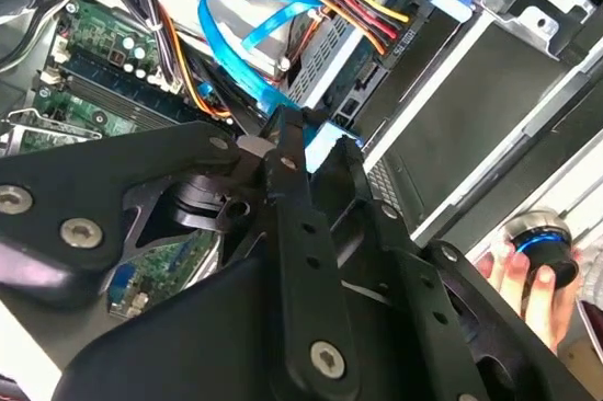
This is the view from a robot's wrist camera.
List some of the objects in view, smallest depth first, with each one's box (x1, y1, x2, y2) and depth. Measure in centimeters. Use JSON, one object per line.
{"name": "blue flat cable", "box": [241, 2, 311, 50], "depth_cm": 25.5}
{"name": "green motherboard", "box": [21, 87, 137, 152], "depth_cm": 34.0}
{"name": "green motherboard", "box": [133, 230, 215, 309], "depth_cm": 43.9}

